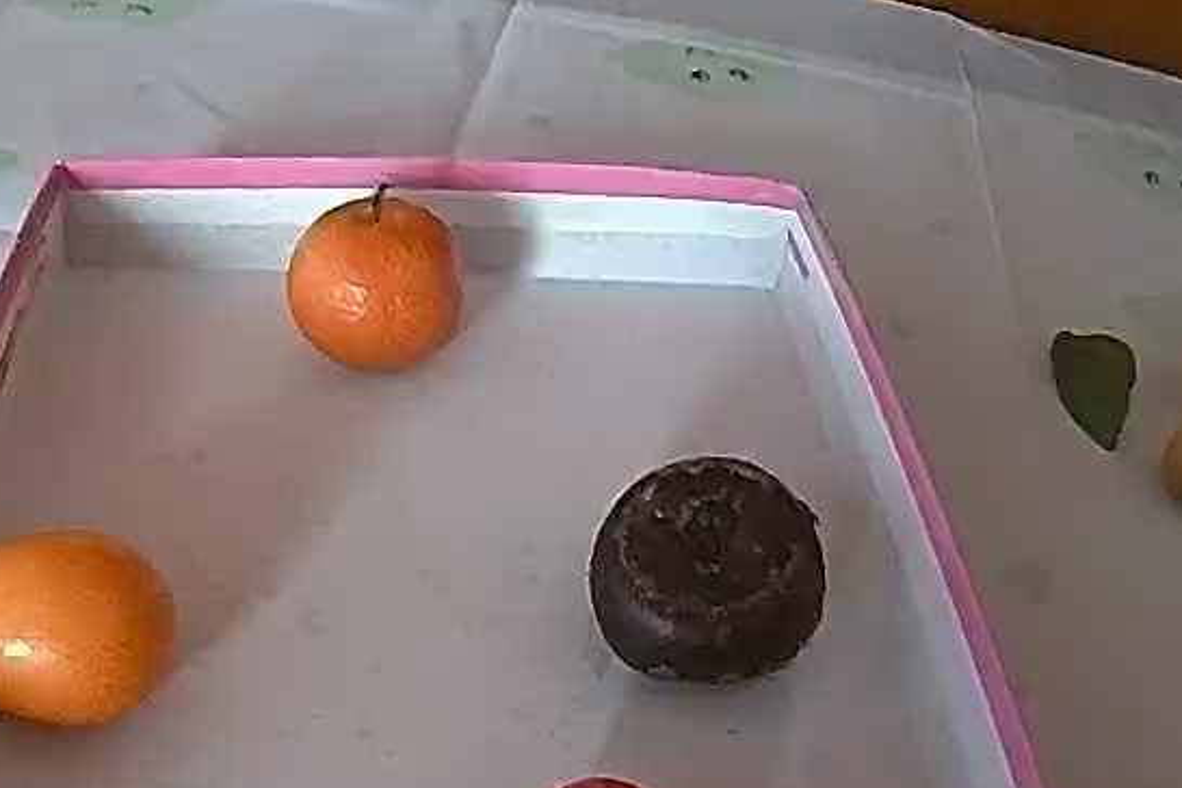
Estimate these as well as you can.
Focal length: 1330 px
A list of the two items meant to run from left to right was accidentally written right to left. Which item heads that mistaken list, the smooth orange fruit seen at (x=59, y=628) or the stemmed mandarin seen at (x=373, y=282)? the stemmed mandarin
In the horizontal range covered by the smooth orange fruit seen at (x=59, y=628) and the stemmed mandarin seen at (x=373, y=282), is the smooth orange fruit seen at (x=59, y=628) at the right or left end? left
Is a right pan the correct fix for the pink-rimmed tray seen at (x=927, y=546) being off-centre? yes
